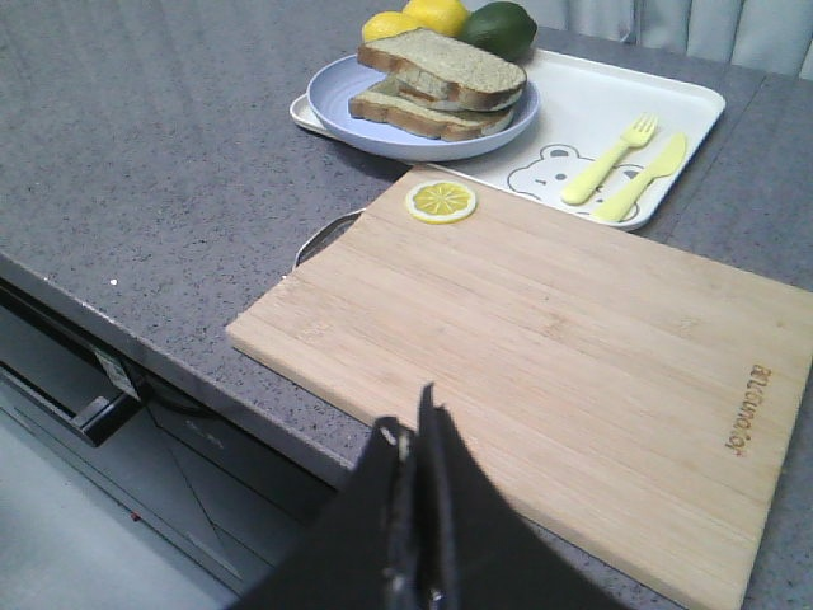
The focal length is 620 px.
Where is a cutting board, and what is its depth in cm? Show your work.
Location: (534, 329)
Opposite edges: (267, 293), (782, 461)
Size in pixels = sqrt((782 - 267)^2 + (461 - 293)^2) = 542 px
Actual size ≈ 32.8 cm
Distance from the camera = focal length * actual size / size in pixels = 620 * 32.8 / 542 = 37.5 cm
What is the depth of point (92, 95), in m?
0.716
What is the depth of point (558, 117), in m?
0.630
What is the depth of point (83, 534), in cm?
120.2
